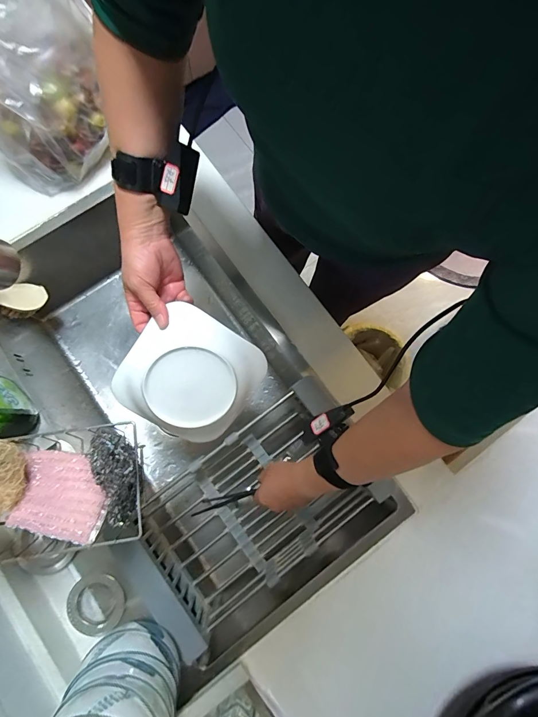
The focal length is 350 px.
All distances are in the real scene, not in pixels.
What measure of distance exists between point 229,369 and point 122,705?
0.350m

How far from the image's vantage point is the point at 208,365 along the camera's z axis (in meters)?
0.456

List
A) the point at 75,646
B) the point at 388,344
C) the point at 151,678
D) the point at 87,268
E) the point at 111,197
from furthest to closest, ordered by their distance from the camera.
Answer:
1. the point at 388,344
2. the point at 87,268
3. the point at 111,197
4. the point at 75,646
5. the point at 151,678

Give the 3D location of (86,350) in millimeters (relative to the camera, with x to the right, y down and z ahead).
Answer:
(-386, -18, 740)

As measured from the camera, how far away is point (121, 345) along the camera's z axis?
75.3 cm

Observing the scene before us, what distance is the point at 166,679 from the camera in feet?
1.275

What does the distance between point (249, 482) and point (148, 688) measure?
27.8 cm

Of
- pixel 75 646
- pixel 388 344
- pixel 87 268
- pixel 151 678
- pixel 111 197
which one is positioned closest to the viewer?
pixel 151 678

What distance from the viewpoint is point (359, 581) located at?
49.1 cm

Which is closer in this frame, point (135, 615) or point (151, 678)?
point (151, 678)

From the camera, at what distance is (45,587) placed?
0.484 meters

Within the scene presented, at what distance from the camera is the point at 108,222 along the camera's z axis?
63.9 cm

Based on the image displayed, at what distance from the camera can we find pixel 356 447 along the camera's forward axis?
0.401 m

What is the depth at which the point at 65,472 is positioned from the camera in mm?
344

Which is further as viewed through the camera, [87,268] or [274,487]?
[87,268]

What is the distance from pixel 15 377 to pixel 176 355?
0.288 meters

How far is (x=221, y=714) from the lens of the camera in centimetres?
42.8

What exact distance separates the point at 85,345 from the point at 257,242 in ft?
1.434

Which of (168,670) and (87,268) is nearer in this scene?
(168,670)

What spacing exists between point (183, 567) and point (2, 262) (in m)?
0.506

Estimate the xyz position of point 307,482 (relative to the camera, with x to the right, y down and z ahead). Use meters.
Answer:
(0.050, 0.160, 0.451)

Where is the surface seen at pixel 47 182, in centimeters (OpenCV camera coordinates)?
(-36.6, -29.1, 57.7)

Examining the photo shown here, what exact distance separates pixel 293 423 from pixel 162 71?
503 millimetres
